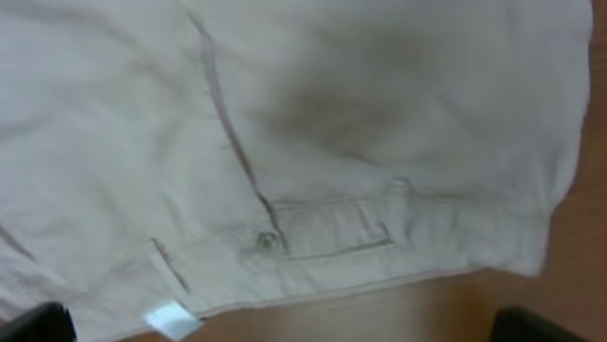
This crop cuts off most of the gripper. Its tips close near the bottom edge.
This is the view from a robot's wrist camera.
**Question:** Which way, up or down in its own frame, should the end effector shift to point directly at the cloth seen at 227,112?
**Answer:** Go down.

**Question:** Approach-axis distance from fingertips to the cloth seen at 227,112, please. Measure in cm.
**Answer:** Around 24.1 cm to go.

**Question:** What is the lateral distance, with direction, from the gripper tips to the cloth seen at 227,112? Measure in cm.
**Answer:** 4.0 cm left, roughly.

